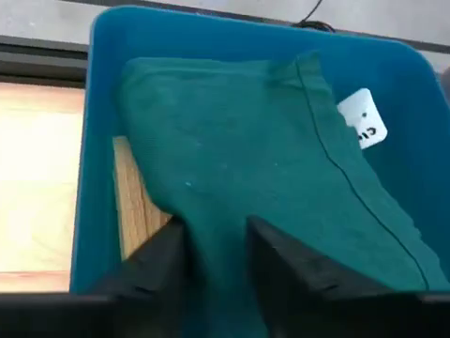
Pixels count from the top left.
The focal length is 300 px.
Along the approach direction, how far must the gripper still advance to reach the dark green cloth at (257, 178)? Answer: 2.4 cm
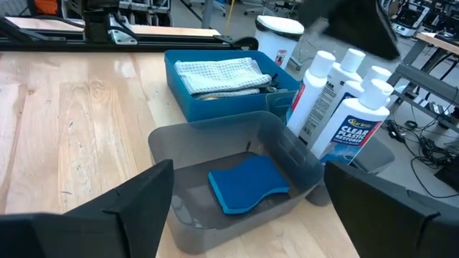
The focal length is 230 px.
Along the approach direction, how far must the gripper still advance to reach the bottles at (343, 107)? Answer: 18.7 cm
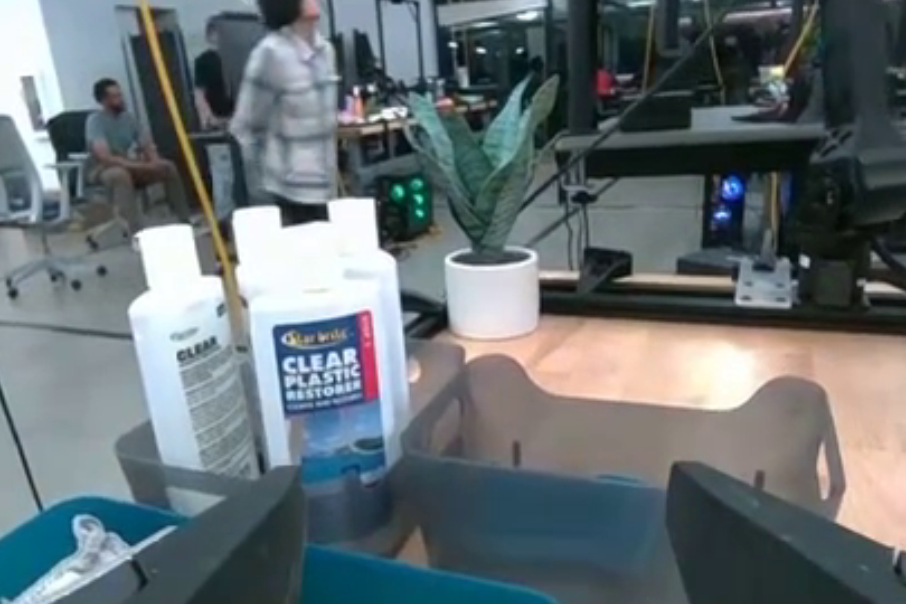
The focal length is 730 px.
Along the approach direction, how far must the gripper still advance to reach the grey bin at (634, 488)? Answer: 16.3 cm
